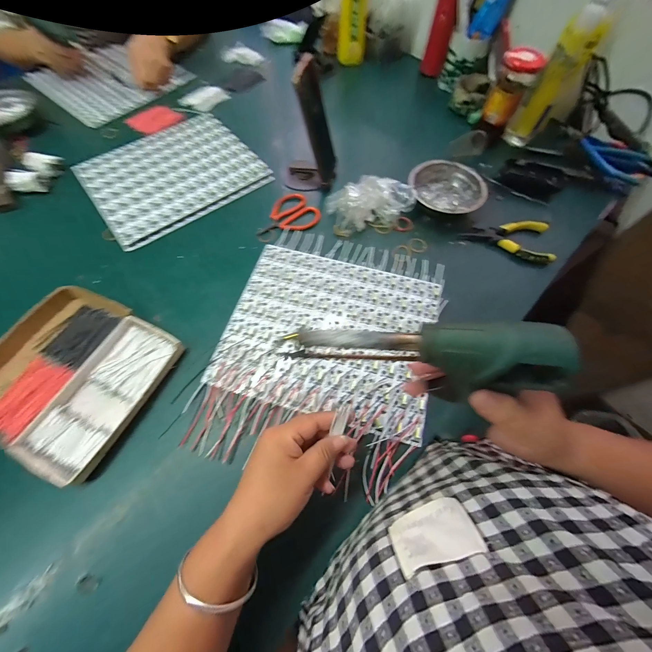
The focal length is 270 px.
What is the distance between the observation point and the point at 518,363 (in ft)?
0.528

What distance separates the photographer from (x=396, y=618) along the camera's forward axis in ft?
0.543

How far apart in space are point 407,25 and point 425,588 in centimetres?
101.9

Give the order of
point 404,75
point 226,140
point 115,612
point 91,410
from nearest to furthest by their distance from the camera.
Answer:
point 115,612
point 91,410
point 226,140
point 404,75

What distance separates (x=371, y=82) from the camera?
2.281ft

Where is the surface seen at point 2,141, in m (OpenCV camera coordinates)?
(-0.624, -0.355, 0.527)

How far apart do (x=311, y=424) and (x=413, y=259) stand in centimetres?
31.8

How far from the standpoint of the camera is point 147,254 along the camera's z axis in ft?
1.473

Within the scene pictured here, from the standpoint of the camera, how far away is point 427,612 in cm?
16.2

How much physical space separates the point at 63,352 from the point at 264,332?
26.3 cm

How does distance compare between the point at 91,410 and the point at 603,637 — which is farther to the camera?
the point at 91,410

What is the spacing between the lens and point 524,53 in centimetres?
44.4

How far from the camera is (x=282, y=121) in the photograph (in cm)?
71.1

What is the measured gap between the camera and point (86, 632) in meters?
0.263

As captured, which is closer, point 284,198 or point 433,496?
point 433,496

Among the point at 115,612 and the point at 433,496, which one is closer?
the point at 433,496

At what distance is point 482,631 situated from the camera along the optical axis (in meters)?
0.146

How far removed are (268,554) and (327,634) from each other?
15.9 cm

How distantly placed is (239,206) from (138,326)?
10.67 inches

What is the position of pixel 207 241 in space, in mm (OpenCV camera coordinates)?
(-204, -145, 469)

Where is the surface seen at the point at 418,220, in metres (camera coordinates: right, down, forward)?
(0.163, -0.186, 0.480)

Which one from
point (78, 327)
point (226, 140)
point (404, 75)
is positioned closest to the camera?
point (78, 327)

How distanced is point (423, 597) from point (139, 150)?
75.1cm
